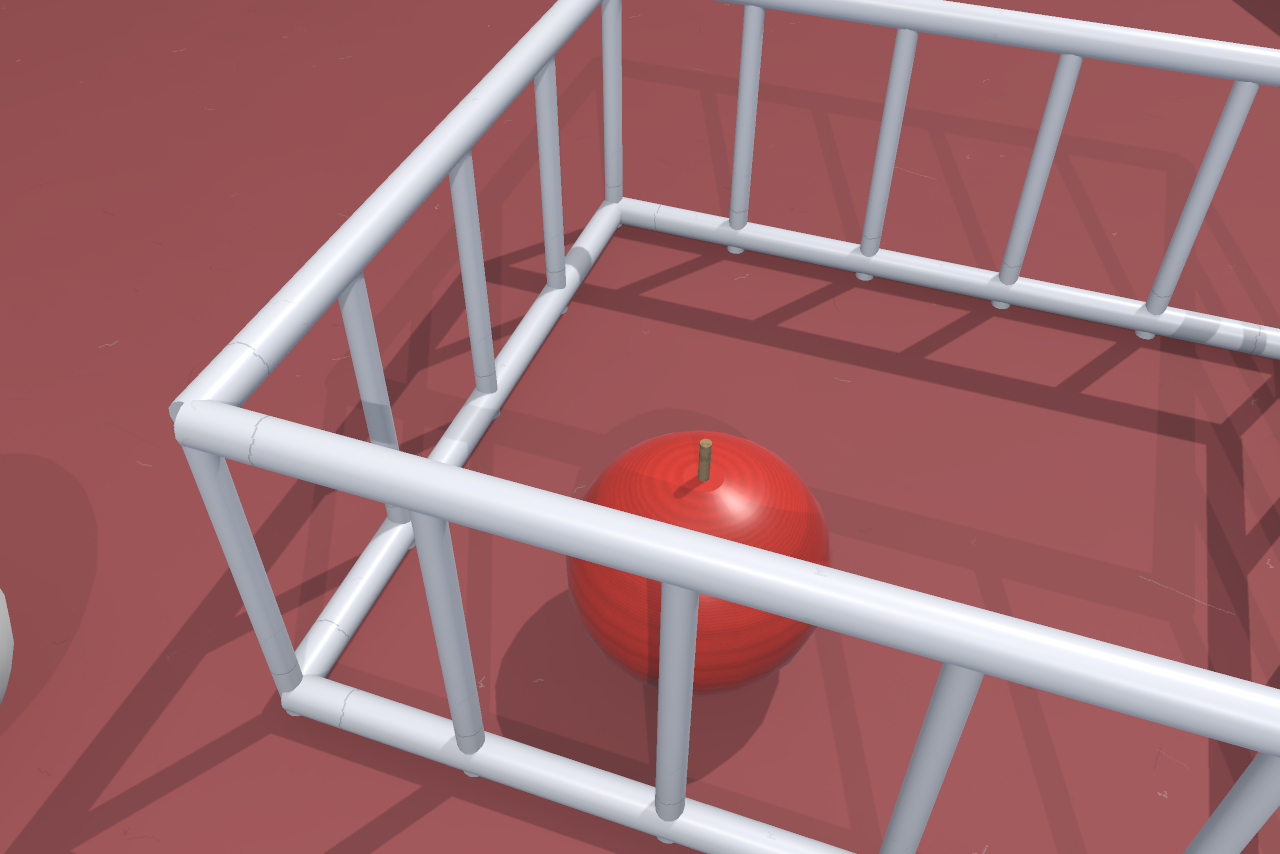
Checking: how far is the spot at pixel (x=309, y=348) from my camera right now? Tell me briefly.
The spot at pixel (x=309, y=348) sits about 13.9 inches away.
Compute the depth of the spot at pixel (x=370, y=100) in camera coordinates. Tell me briefly.
That's 18.4 inches.
i need the depth for the spot at pixel (x=433, y=741)
Tell me briefly.
Its depth is about 9.6 inches.
Tell me how far it is between the spot at pixel (x=877, y=38) and the spot at pixel (x=309, y=348). Tell me briefly.
11.9 inches or so.
please estimate depth for the spot at pixel (x=877, y=38)
Tell me briefly.
I'd say 20.1 inches.
